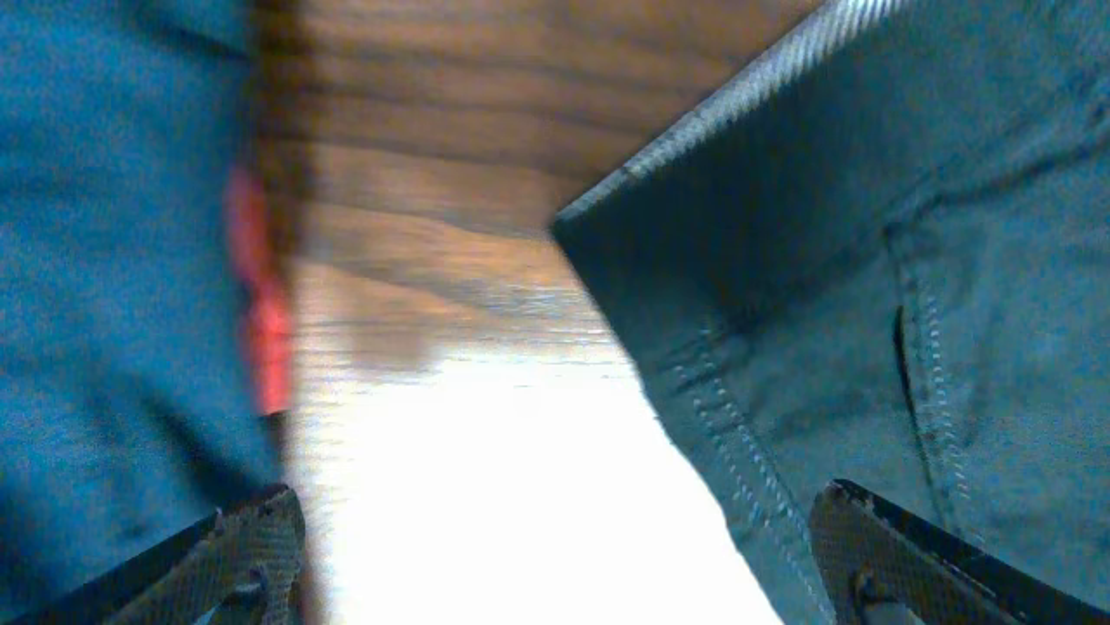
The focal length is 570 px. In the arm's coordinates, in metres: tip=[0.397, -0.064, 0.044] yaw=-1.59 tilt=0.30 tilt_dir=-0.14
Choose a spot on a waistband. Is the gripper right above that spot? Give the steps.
Waistband: pixel (899, 80)
Where the gripper would land: (548, 404)
Gap right in the image ≈ 0.083 m
Gap up in the image ≈ 0.083 m
Image right, in the arm's axes = (cos(yaw), sin(yaw)) = (cos(-1.59), sin(-1.59)) = (-0.019, -1.000)
Image up, in the arm's axes = (-sin(yaw), cos(yaw)) = (1.000, -0.019)
Move = gap right × image right + gap up × image up = 0.083 × (-0.019, -1.000) + 0.083 × (1.000, -0.019) = (0.081, -0.085) m
Goal = tip + move = (0.397, -0.064) + (0.081, -0.085) = (0.478, -0.149) m
Length of the move = √(0.081² + (-0.085)²) = 0.117 m
Lined up (within 0.02 m)? 0.117 ≥ 0.02, so no
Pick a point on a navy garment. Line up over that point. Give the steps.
Navy garment: pixel (136, 448)
Where the gripper would land: (548, 404)
Gap right in the image ≈ -0.091 m
Gap up in the image ≈ -0.002 m
Image right, in the arm's axes = (cos(yaw), sin(yaw)) = (cos(-1.59), sin(-1.59)) = (-0.019, -1.000)
Image up, in the arm's axes = (-sin(yaw), cos(yaw)) = (1.000, -0.019)
Move = gap right × image right + gap up × image up = -0.091 × (-0.019, -1.000) + (-0.002) × (1.000, -0.019) = (0.000, 0.091) m
Goal = tip + move = (0.397, -0.064) + (0.000, 0.091) = (0.397, 0.027) m
Length of the move = √(0.000² + 0.091²) = 0.091 m
Lined up before moving (within 0.02 m)? 0.091 ≥ 0.02, so no
